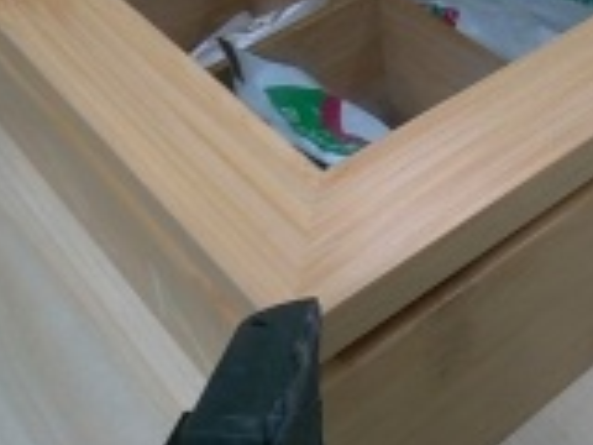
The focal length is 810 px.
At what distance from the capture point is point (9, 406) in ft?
0.745

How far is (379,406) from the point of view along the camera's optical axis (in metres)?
0.142

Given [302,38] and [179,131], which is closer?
[179,131]

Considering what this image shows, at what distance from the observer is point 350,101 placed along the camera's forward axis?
0.209m

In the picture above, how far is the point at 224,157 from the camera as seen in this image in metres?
0.141

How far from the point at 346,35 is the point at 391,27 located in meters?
0.011

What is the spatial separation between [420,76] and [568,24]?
37 mm

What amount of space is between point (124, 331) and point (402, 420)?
0.111 metres

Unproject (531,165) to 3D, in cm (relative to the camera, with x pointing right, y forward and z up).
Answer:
(3.9, 13.1, 1.0)

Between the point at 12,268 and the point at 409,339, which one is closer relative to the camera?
the point at 409,339

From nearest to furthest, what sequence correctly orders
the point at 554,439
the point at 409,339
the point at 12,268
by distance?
the point at 409,339
the point at 554,439
the point at 12,268

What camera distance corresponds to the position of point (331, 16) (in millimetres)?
196

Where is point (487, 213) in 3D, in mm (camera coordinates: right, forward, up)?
(31, 127, 1)

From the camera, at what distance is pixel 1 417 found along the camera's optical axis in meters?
0.225

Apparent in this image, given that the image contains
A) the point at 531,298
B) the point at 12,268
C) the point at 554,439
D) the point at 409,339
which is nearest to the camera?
the point at 409,339

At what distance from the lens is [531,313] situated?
0.526 feet

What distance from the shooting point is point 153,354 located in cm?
23.1

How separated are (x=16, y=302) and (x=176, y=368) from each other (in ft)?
0.194

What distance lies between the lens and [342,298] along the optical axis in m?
0.117

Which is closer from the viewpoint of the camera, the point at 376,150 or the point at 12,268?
the point at 376,150

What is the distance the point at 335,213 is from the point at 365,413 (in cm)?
3.7

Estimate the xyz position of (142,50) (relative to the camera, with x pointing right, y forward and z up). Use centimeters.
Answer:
(-2.9, 16.6, 3.3)

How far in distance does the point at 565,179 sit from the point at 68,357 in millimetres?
155
